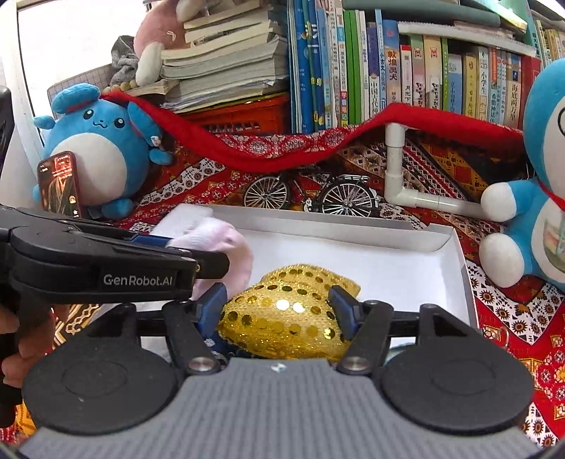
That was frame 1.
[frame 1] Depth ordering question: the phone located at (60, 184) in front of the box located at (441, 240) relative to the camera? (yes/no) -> No
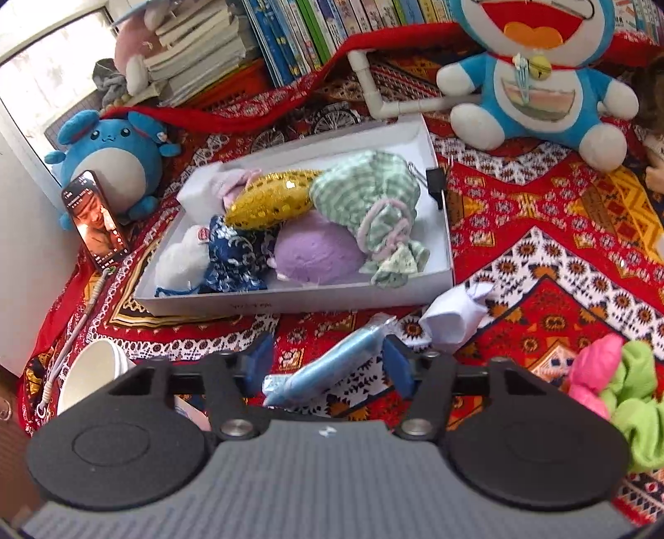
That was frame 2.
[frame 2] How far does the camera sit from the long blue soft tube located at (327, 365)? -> About 159 mm.
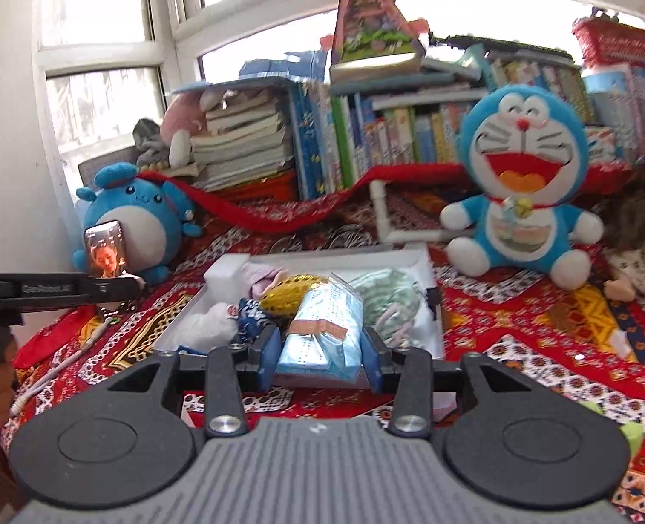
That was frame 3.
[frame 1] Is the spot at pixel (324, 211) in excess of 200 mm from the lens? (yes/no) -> Yes
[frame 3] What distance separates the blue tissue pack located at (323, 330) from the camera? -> 130 mm from the camera.
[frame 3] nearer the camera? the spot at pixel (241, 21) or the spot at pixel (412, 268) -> The spot at pixel (412, 268) sits closer.
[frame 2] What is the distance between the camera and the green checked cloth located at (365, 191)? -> The green checked cloth located at (365, 191) sits about 200 mm away.
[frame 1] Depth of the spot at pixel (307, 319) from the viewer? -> It's roughly 117 mm from the lens.
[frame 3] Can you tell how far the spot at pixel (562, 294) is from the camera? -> Looks like 300 mm.
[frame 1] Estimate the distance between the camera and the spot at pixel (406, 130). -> 268 mm.
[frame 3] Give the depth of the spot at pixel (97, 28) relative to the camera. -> Estimated at 465 mm.
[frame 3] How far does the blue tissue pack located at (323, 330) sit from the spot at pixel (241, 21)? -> 832 mm or so.
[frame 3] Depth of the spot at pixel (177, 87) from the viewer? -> I'd say 729 mm.
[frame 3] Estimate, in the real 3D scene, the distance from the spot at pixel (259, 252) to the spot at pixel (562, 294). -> I get 489 mm.
